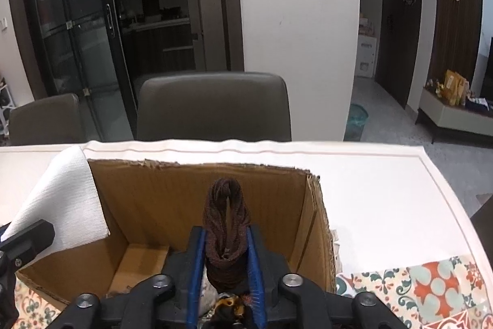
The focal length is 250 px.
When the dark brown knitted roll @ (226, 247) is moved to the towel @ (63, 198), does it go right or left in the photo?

left

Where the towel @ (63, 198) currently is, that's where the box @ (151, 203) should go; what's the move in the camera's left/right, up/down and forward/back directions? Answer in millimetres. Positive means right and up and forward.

[-28, 19, -120]

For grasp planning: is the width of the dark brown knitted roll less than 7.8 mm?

no

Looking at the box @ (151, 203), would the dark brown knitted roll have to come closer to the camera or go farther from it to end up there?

farther

